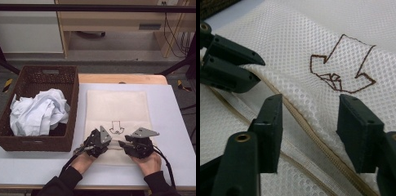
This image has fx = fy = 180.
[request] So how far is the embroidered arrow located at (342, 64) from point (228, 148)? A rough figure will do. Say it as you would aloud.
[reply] One hundred twenty-eight millimetres
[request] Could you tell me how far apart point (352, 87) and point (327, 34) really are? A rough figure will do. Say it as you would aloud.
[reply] Sixty-two millimetres
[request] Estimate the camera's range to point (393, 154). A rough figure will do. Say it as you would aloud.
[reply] Sixty millimetres
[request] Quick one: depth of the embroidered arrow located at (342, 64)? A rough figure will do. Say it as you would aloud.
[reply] One hundred sixty-one millimetres
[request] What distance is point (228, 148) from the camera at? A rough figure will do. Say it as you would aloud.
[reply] Sixty-one millimetres
